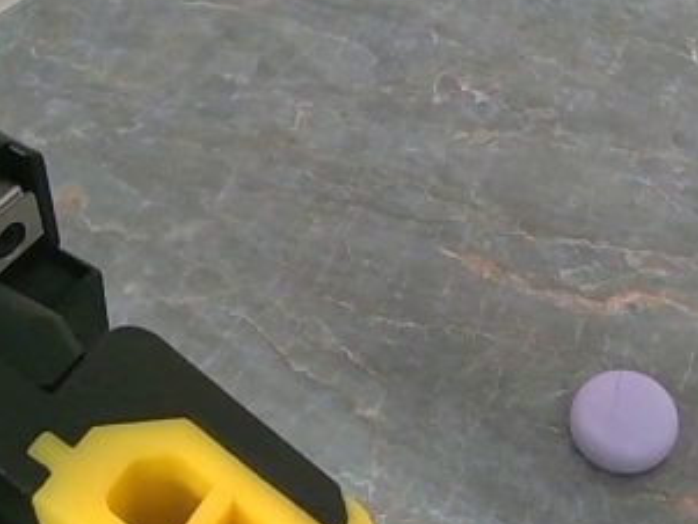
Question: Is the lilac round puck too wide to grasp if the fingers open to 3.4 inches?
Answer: No

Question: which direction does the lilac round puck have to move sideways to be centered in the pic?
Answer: Left

